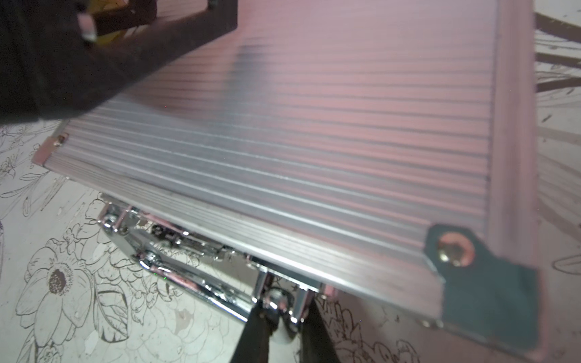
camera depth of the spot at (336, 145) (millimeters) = 72
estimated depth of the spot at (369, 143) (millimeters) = 69
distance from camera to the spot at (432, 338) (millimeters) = 98
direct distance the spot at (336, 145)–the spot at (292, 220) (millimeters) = 26
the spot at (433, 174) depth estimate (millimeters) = 61
